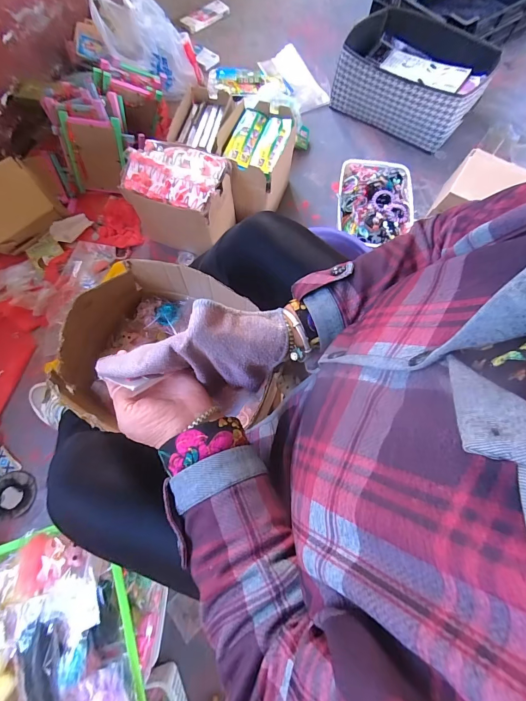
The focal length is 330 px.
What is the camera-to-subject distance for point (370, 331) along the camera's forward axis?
270mm

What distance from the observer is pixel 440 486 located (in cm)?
16.5

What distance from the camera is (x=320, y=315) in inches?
13.48

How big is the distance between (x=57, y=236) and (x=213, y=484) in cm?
95.5

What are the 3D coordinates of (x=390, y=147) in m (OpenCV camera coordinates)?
(0.443, -0.716, 1.127)

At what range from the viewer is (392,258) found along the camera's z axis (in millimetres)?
348

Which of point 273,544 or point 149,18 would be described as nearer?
point 273,544

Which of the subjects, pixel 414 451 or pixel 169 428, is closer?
pixel 414 451

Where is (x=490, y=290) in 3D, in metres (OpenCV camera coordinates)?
(0.135, -0.038, 0.202)

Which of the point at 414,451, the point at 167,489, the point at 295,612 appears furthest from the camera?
the point at 167,489

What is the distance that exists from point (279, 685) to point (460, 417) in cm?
21.2

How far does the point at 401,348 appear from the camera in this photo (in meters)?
0.231

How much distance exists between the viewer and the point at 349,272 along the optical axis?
1.139 feet

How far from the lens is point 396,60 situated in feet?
3.688

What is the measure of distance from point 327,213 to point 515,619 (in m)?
1.024

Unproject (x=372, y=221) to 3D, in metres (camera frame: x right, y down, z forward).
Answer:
(0.286, -0.346, 0.860)

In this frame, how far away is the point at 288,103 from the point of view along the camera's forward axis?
3.286 ft

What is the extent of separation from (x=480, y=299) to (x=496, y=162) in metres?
1.021

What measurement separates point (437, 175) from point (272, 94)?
623 millimetres

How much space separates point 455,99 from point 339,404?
3.707ft

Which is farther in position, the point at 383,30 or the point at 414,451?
the point at 383,30

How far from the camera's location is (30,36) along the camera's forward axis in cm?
98.8

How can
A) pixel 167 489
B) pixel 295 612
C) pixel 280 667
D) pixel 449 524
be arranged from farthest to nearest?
pixel 167 489, pixel 295 612, pixel 280 667, pixel 449 524
